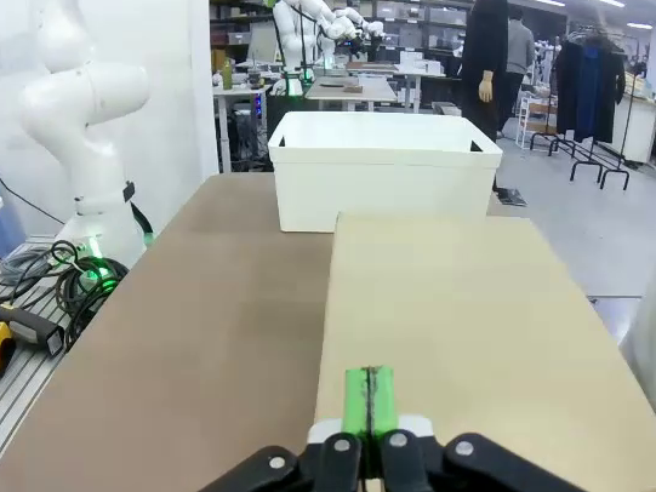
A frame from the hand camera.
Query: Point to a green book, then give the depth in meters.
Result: Not in the image.
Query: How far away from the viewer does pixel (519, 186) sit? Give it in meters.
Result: Roughly 3.5 metres.
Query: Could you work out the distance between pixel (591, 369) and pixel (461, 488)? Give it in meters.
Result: Roughly 0.2 metres.
